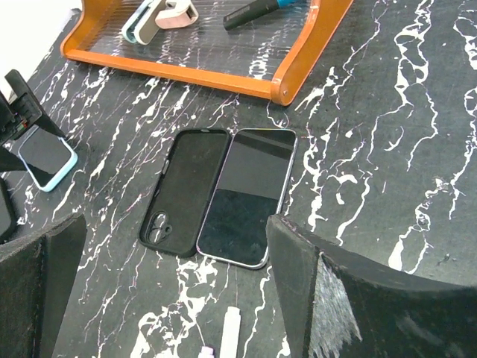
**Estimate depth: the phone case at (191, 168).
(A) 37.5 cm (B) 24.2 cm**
(A) 37.5 cm

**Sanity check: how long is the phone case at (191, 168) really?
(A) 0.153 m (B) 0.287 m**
(A) 0.153 m

